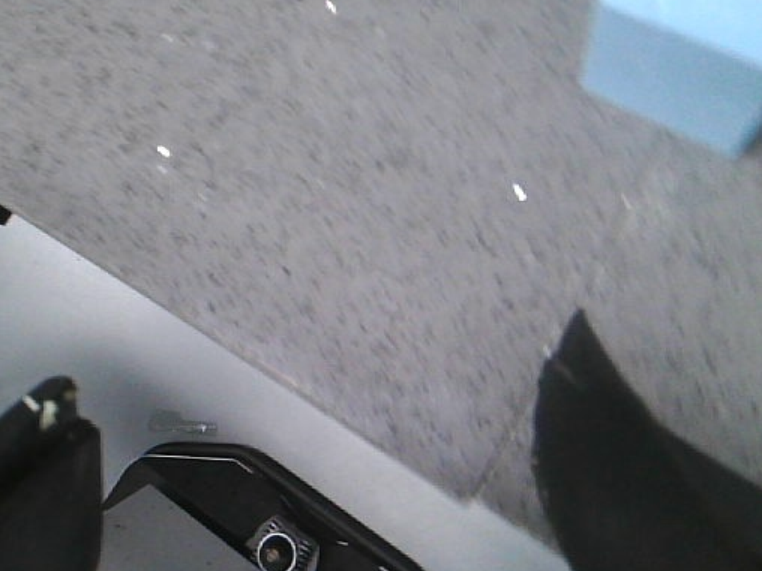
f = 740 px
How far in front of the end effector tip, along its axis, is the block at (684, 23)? approx. 0.147 meters
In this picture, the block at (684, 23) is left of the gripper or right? right
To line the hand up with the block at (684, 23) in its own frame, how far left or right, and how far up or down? right by 0.119 meters / up by 0.047 meters
